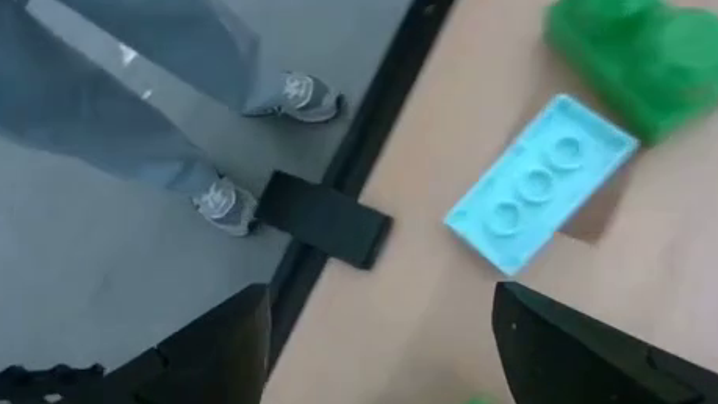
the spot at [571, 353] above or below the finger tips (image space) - below
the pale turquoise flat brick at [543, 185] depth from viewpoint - 17.9 cm
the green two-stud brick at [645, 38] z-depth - 16.0 cm
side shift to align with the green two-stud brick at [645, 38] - right 8.9 cm
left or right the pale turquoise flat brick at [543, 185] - right
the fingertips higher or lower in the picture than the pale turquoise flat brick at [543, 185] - lower
